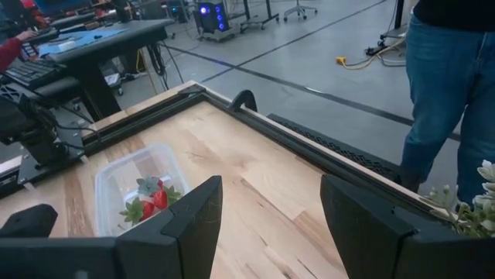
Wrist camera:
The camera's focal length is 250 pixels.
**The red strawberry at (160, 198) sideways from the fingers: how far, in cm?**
Left 13.7 centimeters.

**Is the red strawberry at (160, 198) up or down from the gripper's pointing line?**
Down.

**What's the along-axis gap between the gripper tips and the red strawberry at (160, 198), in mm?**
211 millimeters.

